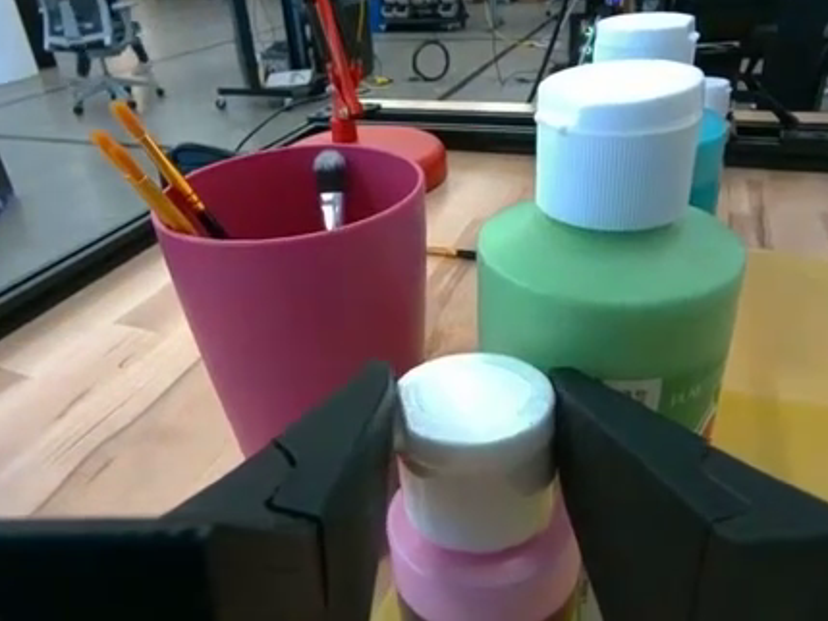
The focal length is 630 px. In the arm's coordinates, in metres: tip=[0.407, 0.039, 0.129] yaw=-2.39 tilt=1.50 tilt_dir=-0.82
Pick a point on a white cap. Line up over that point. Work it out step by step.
White cap: at (471, 434)
Where the gripper would land: (472, 390)
Offset right in the picture ~ -0.001 m
Offset up in the picture ~ -0.017 m
Picture right, in the arm's axes = (cos(yaw), sin(yaw)) = (cos(-2.39), sin(-2.39)) = (-0.731, -0.683)
Picture up, in the arm's axes = (-sin(yaw), cos(yaw)) = (0.683, -0.731)
Move = offset right * picture right + offset up * picture up = -0.001 * (-0.731, -0.683) + (-0.017) * (0.683, -0.731) = (-0.011, 0.013) m
New position = tip + move = (0.407, 0.039) + (-0.011, 0.013) = (0.396, 0.052) m
Length of the move = sqrt((-0.011)**2 + 0.013**2) = 0.017 m
Lined up before moving (within 0.02 m)? 0.017 < 0.02, so yes
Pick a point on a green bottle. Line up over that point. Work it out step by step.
Green bottle: at (612, 259)
Where the gripper would land: (472, 390)
Offset right in the picture ~ 0.023 m
Offset up in the picture ~ 0.003 m
Picture right, in the arm's axes = (cos(yaw), sin(yaw)) = (cos(-2.39), sin(-2.39)) = (-0.731, -0.683)
Picture up, in the arm's axes = (-sin(yaw), cos(yaw)) = (0.683, -0.731)
Move = offset right * picture right + offset up * picture up = 0.023 * (-0.731, -0.683) + 0.003 * (0.683, -0.731) = (-0.015, -0.018) m
New position = tip + move = (0.407, 0.039) + (-0.015, -0.018) = (0.392, 0.021) m
Length of the move = sqrt((-0.015)**2 + (-0.018)**2) = 0.023 m
Lined up before moving (within 0.02 m)? 0.023 >= 0.02, so no
